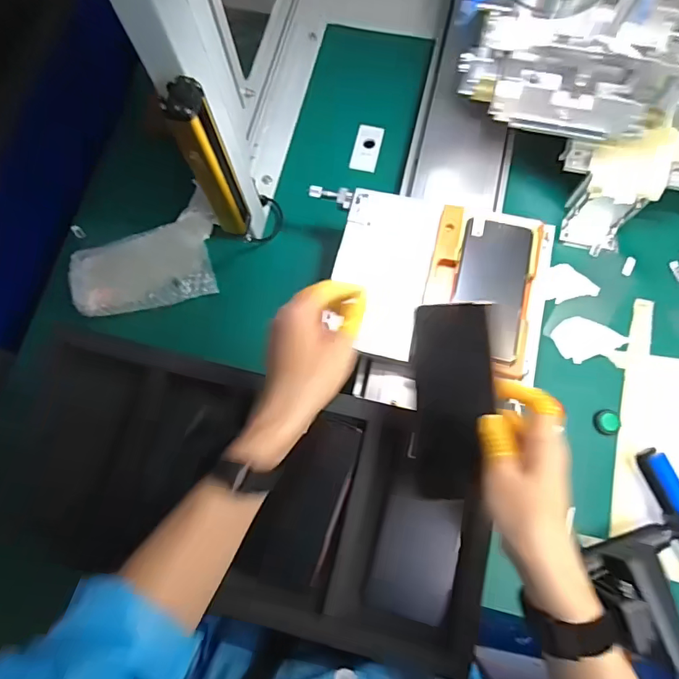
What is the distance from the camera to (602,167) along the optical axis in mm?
564

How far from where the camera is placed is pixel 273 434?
12.72 inches

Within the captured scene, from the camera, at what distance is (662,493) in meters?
0.538

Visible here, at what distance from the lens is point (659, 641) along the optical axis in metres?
0.282

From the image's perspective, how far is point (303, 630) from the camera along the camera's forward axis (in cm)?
40.8

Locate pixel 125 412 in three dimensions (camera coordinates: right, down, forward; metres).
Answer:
(-0.214, 0.073, 0.469)

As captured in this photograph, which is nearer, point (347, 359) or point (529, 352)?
point (347, 359)

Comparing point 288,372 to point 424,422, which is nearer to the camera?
point 288,372

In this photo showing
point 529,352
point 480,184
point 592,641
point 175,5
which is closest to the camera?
point 592,641

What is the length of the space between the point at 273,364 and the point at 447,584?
265 mm

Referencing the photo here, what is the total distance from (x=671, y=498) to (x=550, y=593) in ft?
1.128

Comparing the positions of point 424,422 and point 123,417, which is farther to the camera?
point 123,417

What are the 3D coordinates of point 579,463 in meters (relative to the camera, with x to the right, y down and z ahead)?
(0.301, 0.156, 0.591)

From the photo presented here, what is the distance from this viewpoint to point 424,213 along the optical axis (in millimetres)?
574

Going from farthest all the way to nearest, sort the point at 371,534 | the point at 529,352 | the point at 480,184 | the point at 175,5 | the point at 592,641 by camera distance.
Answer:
1. the point at 480,184
2. the point at 529,352
3. the point at 371,534
4. the point at 175,5
5. the point at 592,641

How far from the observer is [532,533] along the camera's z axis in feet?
0.992

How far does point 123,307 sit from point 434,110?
49.2 cm

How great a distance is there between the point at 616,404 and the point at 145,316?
64.0 cm

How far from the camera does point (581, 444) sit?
59.3cm

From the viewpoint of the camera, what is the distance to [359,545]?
0.439 meters

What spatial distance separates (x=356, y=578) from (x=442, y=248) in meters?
0.354

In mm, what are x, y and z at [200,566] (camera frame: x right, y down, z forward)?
(-95, 156, 321)

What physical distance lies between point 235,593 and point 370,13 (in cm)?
83.0
